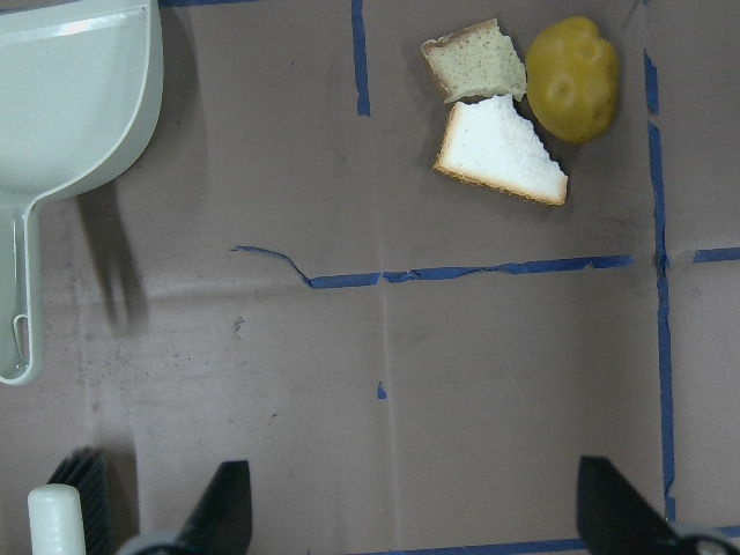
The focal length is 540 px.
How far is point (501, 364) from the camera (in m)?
0.450
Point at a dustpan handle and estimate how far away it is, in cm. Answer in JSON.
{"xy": [21, 328], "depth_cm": 37.8}
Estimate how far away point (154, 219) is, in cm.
44.5
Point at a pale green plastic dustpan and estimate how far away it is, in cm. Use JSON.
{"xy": [81, 63], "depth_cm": 43.6}
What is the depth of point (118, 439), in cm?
45.5
